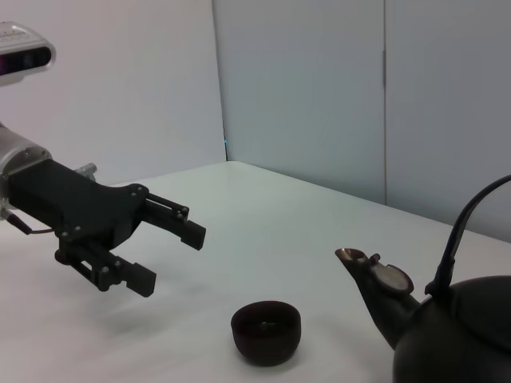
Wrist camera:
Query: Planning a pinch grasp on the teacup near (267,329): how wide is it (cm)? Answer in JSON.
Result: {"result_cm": 4.9}
